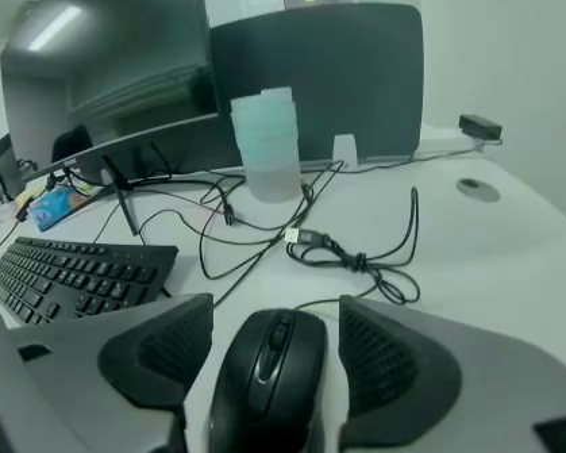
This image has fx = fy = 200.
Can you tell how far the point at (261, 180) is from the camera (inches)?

11.2 inches.

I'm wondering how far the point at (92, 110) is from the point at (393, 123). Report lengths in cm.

56.8 centimeters.

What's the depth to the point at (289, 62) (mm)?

273 millimeters.

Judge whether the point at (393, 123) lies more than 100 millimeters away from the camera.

Yes.

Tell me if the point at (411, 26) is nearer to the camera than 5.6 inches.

No.

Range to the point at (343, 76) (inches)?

11.1 inches.

